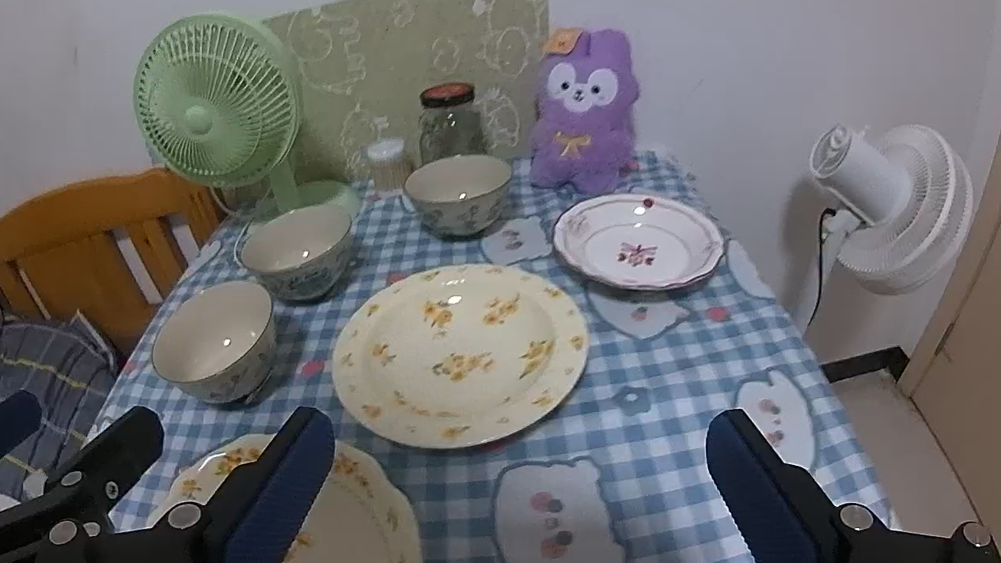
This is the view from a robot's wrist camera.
Left/right direction to push the white fan at pixel (x=903, y=187) to the large bowl at pixel (x=217, y=344): left.
The side of the image the plush toy at pixel (x=582, y=137) must move toward to reach the white fan at pixel (x=903, y=187) is the right.
the on-screen vertical direction for getting the plush toy at pixel (x=582, y=137) to the large bowl at pixel (x=217, y=344) is down
The vertical direction in the picture that takes the large bowl at pixel (x=217, y=344) to the white fan at pixel (x=903, y=187) is up.
the depth move for the large bowl at pixel (x=217, y=344) to reach the plush toy at pixel (x=582, y=137), relative to the camera, is farther
